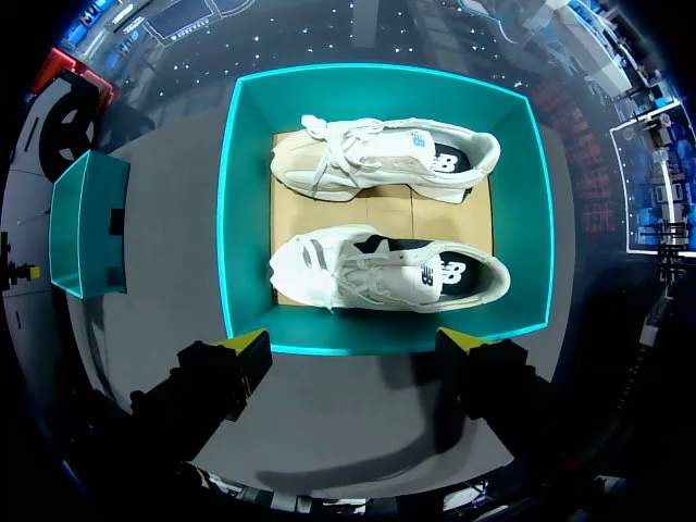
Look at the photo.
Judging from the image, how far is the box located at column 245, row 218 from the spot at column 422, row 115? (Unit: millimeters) 276mm
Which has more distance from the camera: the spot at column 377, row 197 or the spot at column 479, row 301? the spot at column 377, row 197
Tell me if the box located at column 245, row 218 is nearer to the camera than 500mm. yes
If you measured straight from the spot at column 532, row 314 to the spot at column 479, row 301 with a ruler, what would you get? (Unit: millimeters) 97mm
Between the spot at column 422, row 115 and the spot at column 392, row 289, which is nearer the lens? the spot at column 392, row 289
